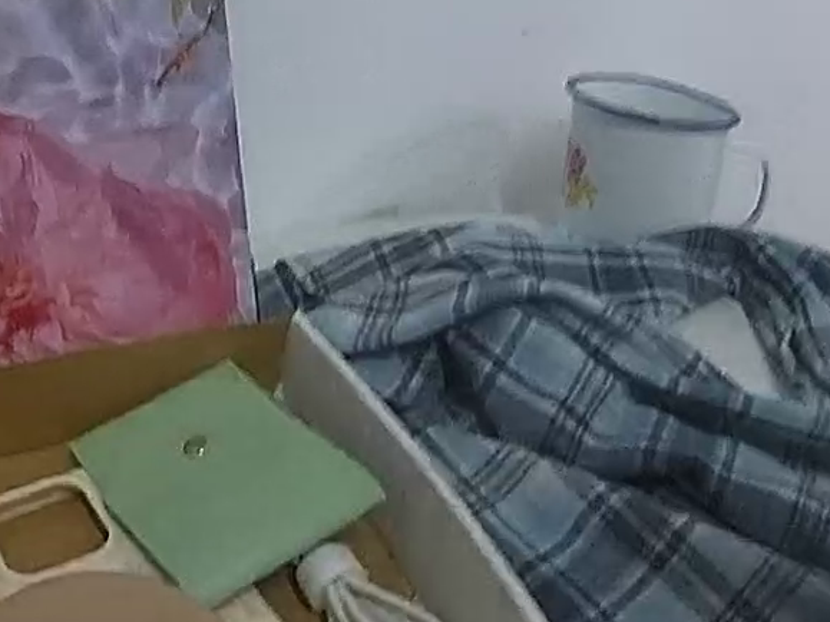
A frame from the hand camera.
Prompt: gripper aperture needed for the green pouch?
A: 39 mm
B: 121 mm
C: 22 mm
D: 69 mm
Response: D

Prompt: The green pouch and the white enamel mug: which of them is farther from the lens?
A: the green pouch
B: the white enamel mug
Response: B

